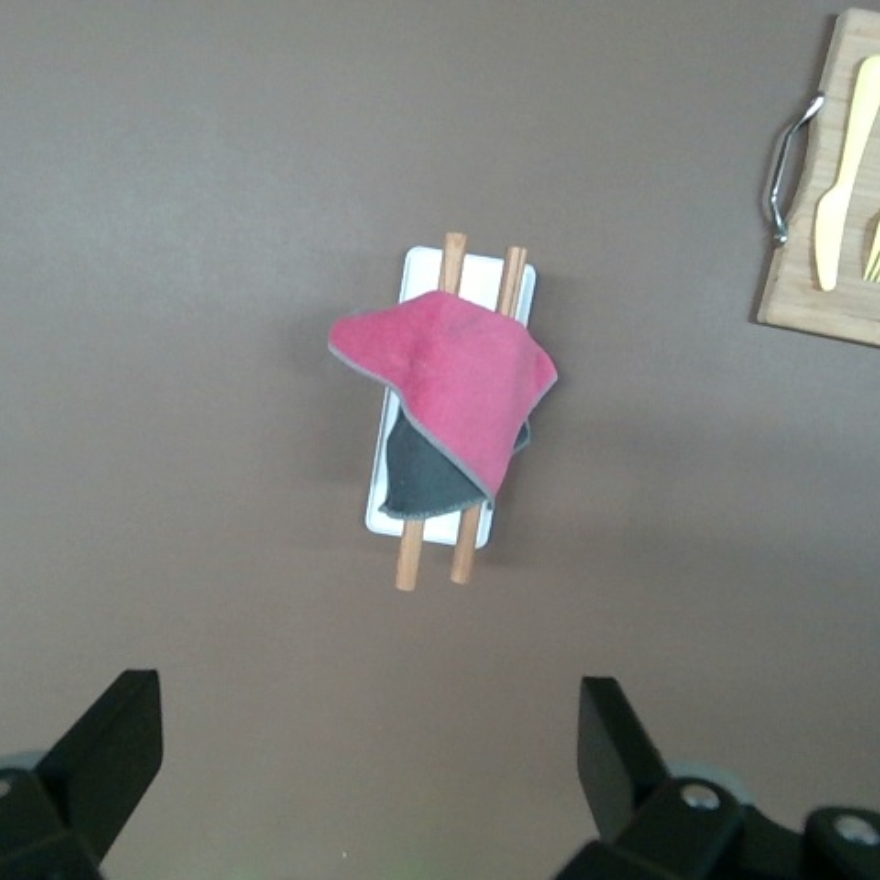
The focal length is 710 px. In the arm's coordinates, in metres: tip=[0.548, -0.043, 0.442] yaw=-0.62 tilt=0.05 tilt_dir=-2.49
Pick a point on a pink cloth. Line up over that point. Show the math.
Pink cloth: at (466, 367)
Going straight down, the gripper lands at: (408, 474)
Gap right in the image: about 0.040 m
Gap up in the image: about 0.071 m
Image right, in the arm's axes = (cos(yaw), sin(yaw)) = (cos(-0.62), sin(-0.62)) = (0.814, -0.581)
Image up, in the arm's axes = (-sin(yaw), cos(yaw)) = (0.581, 0.814)
Move = gap right * image right + gap up * image up = 0.040 * (0.814, -0.581) + 0.071 * (0.581, 0.814) = (0.074, 0.035) m
Goal = tip + move = (0.548, -0.043) + (0.074, 0.035) = (0.622, -0.008) m
Length of the move = sqrt(0.074^2 + 0.035^2) = 0.082 m
Lined up already (within 0.02 m)? 0.082 >= 0.02, so no
